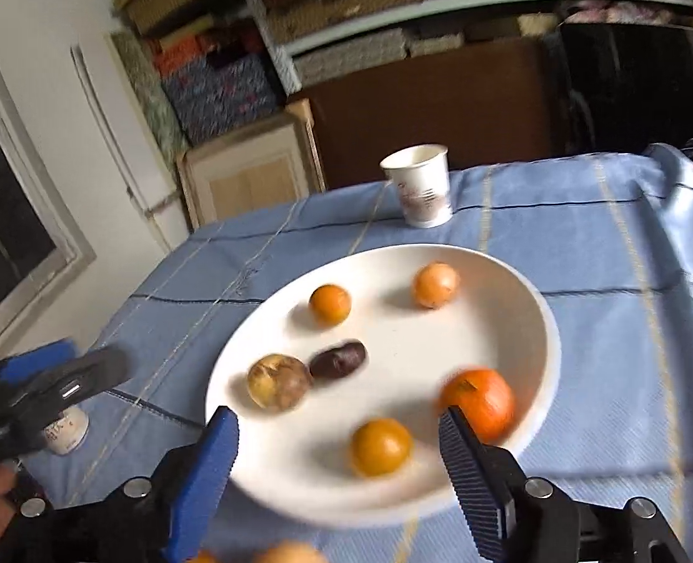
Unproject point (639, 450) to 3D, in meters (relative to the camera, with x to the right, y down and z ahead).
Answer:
(0.177, 0.096, 0.164)

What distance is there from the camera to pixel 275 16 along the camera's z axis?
3.581 feet

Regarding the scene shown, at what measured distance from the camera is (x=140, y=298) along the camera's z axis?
55.3cm

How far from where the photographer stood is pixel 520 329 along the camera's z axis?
25.2 cm

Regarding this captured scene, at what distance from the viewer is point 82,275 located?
3.937 feet

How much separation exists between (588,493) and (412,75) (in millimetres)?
1214

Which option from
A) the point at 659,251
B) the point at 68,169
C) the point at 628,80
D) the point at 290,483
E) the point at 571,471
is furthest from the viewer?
the point at 68,169

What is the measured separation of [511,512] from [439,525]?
5.63 inches

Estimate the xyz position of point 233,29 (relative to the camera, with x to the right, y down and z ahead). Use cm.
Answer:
(-52.5, -121.5, 149.1)

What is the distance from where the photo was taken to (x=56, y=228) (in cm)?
115.7

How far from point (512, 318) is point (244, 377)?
21.9 cm

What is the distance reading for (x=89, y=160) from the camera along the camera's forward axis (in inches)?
47.41

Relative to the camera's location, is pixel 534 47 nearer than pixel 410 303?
No

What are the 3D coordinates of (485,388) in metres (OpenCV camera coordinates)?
(0.076, 0.057, 0.194)

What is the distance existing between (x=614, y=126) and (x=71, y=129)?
1842 mm

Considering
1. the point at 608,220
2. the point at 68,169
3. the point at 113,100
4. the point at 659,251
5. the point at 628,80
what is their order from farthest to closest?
the point at 113,100, the point at 68,169, the point at 628,80, the point at 608,220, the point at 659,251

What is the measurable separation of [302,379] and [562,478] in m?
0.19

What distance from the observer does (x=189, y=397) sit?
339mm

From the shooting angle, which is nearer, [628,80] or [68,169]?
[628,80]

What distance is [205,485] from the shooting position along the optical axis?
0.275ft

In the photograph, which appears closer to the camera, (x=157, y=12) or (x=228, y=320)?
(x=228, y=320)

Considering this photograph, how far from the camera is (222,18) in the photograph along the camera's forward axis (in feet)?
4.55

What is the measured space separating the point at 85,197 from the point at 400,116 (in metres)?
1.19
